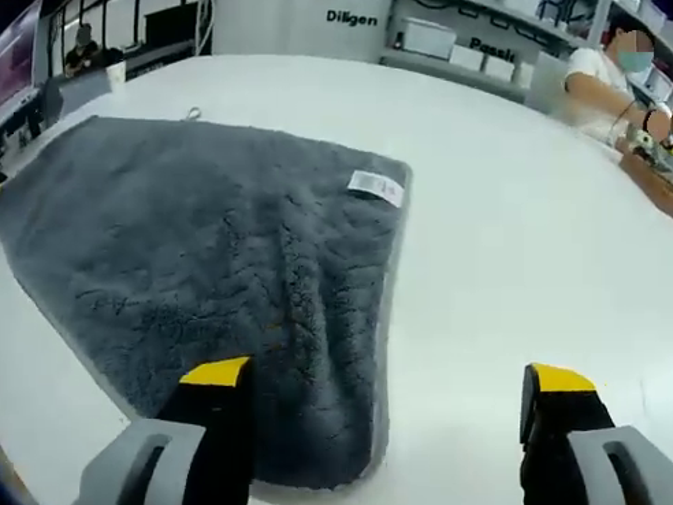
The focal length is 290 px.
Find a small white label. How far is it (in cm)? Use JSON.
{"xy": [365, 181], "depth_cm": 27.7}
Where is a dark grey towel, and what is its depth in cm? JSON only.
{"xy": [177, 245], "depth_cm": 18.5}
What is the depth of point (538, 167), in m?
0.436
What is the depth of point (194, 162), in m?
0.269
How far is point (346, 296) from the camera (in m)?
0.179
